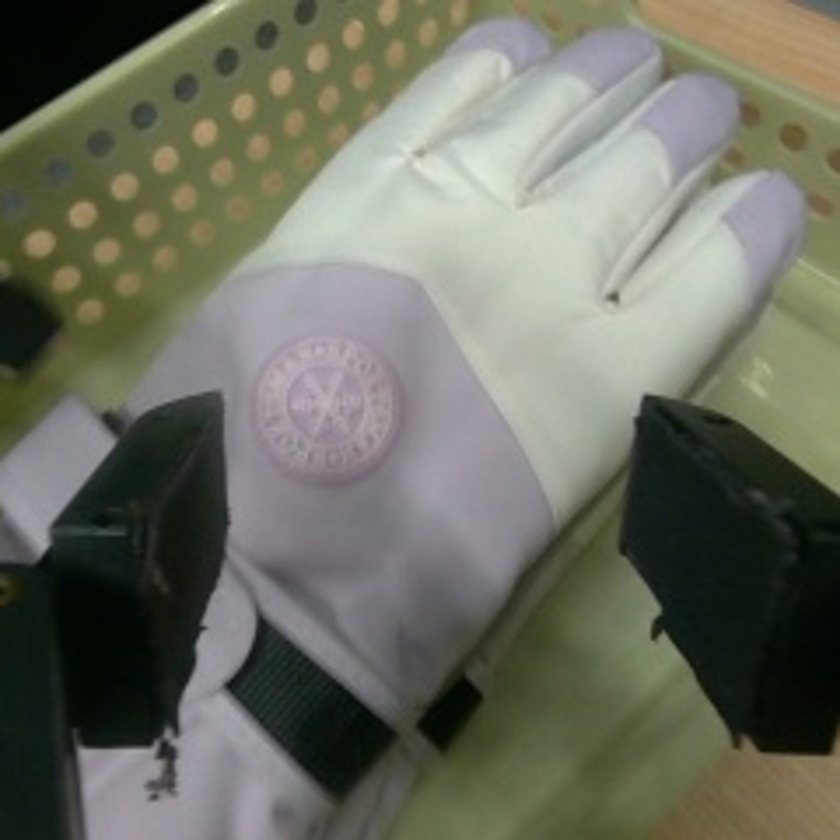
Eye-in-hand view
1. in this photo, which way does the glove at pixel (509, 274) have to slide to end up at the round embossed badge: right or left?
left
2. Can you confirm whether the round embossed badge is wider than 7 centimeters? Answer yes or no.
no
